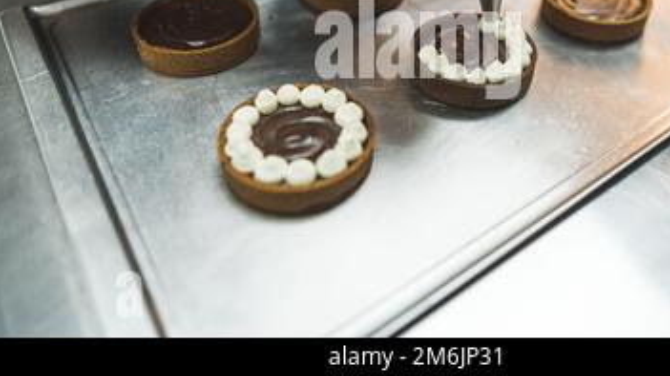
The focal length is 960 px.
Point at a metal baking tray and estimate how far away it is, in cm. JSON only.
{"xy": [418, 151], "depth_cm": 54.4}
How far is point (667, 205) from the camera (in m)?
0.518
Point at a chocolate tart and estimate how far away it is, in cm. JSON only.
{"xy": [296, 146], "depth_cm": 52.5}
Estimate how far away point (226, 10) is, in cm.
61.1
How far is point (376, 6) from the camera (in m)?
0.645
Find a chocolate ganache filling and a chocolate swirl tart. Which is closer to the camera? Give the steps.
Chocolate ganache filling: pixel (193, 20), depth ≈ 60.3 cm
Chocolate swirl tart: pixel (296, 147), depth ≈ 52.4 cm
Compare the depths: 52.4 < 60.3
Closer: chocolate swirl tart
